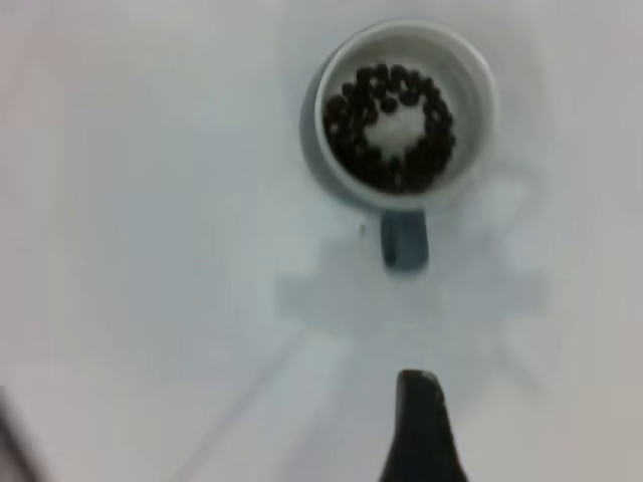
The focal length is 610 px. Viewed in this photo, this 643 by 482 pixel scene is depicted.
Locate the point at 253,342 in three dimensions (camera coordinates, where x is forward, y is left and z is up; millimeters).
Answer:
(365, 37, -58)

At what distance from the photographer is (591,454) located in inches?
14.86

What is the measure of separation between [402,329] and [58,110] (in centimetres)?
23.5

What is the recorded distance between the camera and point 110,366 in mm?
367

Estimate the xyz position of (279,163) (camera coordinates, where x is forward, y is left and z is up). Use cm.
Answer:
(34.6, 2.1, 4.7)

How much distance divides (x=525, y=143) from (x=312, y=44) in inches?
5.17

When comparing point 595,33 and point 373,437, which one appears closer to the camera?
point 595,33

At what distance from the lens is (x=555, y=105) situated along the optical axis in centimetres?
33.9

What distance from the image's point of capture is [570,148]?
0.344 metres

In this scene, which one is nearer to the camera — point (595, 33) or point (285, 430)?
point (595, 33)

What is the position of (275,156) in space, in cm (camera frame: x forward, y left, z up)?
(34.5, 2.3, 5.1)

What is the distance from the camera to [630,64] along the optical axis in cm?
33.5

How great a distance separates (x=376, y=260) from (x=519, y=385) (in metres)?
0.116

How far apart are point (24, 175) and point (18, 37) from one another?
7.7cm

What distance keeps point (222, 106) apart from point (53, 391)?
197 millimetres

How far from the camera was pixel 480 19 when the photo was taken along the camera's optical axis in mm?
337

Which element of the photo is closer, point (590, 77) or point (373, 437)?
point (590, 77)

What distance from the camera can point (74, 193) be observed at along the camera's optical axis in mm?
355

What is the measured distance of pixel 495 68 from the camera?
33.7 cm

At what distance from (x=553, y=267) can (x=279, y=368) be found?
0.560ft

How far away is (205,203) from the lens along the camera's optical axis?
1.151ft
